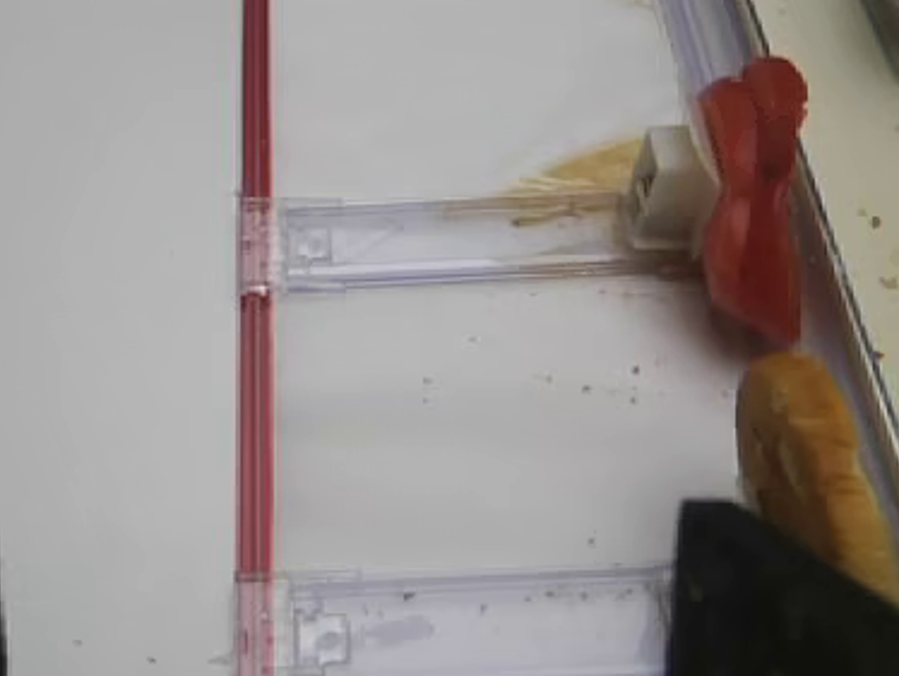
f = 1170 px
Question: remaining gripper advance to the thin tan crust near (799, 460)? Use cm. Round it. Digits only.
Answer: 13

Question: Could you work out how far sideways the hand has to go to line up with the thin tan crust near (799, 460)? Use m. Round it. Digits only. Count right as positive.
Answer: 0.11

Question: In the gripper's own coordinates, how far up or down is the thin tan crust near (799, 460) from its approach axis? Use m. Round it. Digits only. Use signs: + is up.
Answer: -0.06

